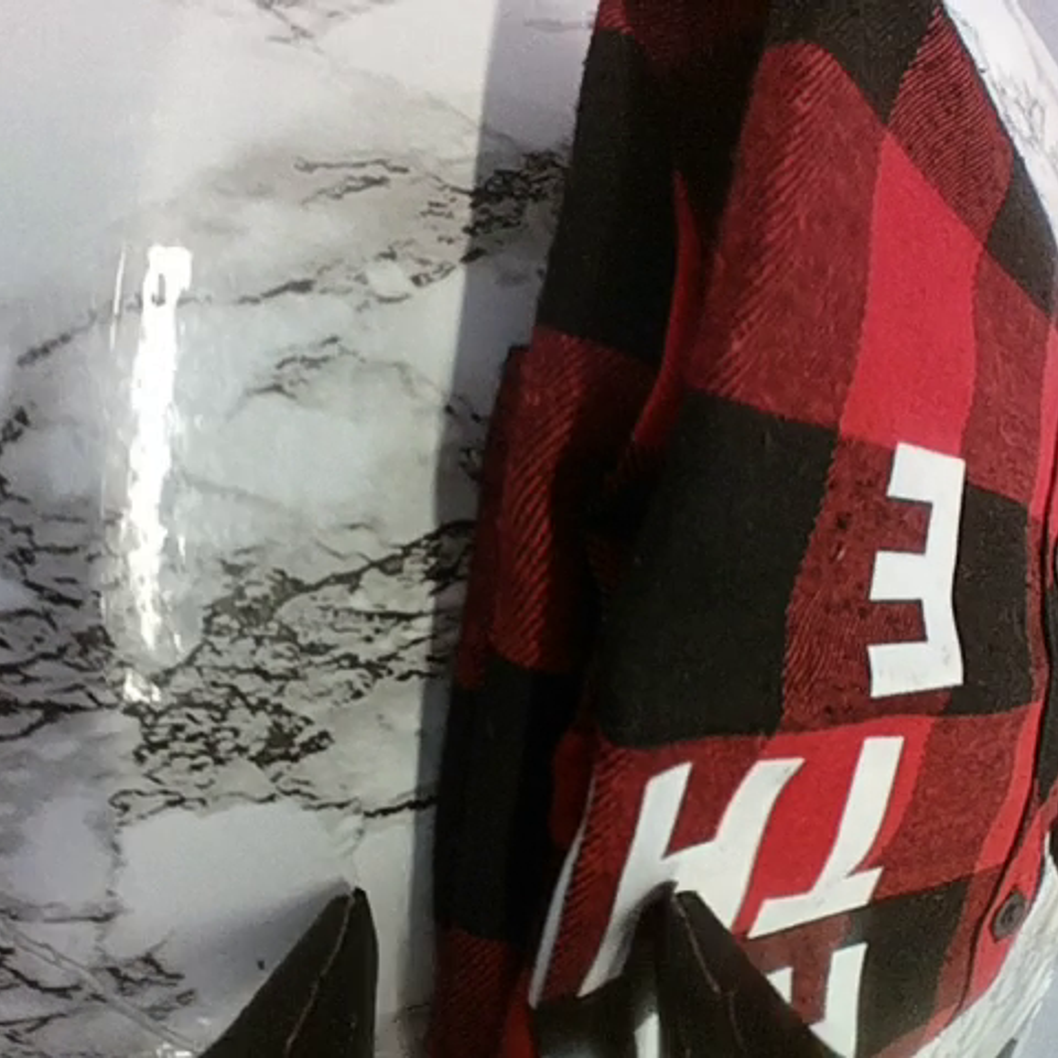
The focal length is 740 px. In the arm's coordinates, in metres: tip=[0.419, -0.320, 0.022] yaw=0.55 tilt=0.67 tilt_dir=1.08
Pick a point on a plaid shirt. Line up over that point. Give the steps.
Plaid shirt: at (770, 666)
Going straight down, the gripper lands at: (514, 930)
Offset right in the picture ≈ 0.026 m
Offset up in the picture ≈ 0.038 m
Picture right, in the arm's axes = (cos(yaw), sin(yaw)) = (cos(0.55), sin(0.55)) = (0.853, 0.523)
Picture up, in the arm's axes = (-sin(yaw), cos(yaw)) = (-0.523, 0.853)
Move = offset right × picture right + offset up × picture up = 0.026 × (0.853, 0.523) + 0.038 × (-0.523, 0.853) = (0.002, 0.046) m
New position = tip + move = (0.419, -0.320) + (0.002, 0.046) = (0.421, -0.274) m
Length of the move = √(0.002² + 0.046²) = 0.046 m
Already lined up (within 0.02 m)? 0.046 ≥ 0.02, so no
